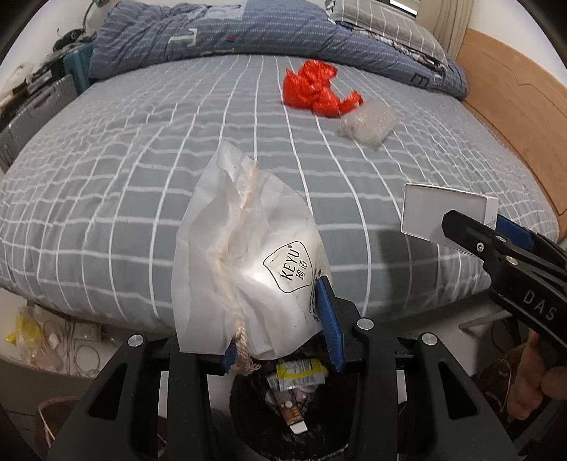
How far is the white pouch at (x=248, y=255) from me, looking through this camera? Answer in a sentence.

It's about 0.097 m away.

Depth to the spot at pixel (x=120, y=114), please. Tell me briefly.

Approximately 0.312 m.

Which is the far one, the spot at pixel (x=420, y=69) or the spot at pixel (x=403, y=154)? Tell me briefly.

the spot at pixel (x=420, y=69)

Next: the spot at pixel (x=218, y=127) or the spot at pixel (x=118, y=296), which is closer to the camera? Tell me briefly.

Going with the spot at pixel (x=118, y=296).

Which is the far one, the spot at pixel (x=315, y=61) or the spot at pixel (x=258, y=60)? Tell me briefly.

The spot at pixel (x=258, y=60).

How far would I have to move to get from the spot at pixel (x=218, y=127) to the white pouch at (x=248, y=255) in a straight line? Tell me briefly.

Just about 0.257 m.

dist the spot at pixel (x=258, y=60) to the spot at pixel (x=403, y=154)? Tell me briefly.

Estimated: 0.679 m.

